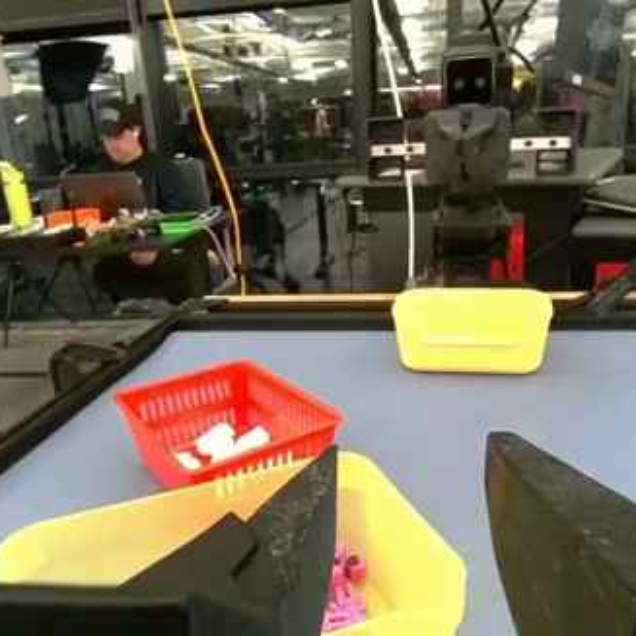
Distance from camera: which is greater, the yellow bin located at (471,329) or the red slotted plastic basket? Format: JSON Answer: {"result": "yellow bin"}
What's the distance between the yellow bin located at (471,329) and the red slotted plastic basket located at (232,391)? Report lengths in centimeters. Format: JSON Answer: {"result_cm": 26.2}
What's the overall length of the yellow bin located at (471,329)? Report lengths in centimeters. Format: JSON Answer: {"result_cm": 14.3}
